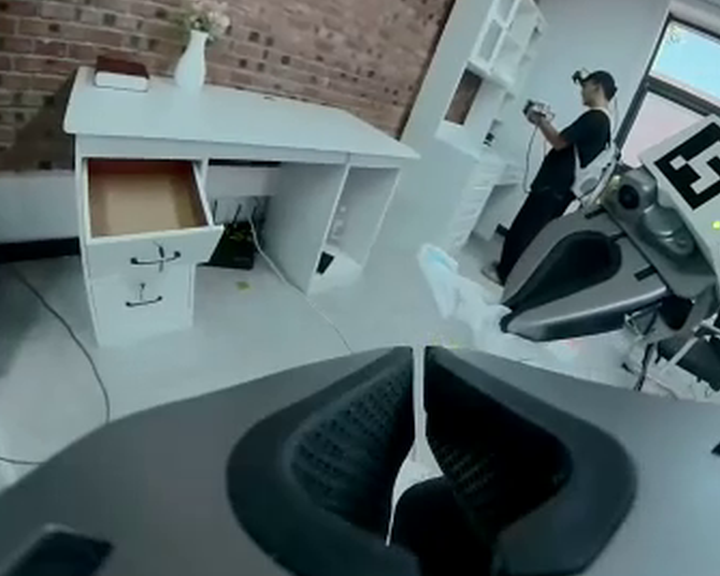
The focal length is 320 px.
For this photo, is point (183, 145) or point (465, 147) closer to the camera? Use a full sentence.
The nearer to the camera, of point (183, 145) and point (465, 147), is point (183, 145).
Quick one: point (340, 254) or point (675, 149), which is farther out from the camera? Use a full sentence.
Checking point (675, 149) against point (340, 254), the farther from the camera turns out to be point (340, 254).
So how far away from us is the person seen at (568, 151) in this picture? Use a full sentence.
The depth of the person seen at (568, 151) is 1.55 m.
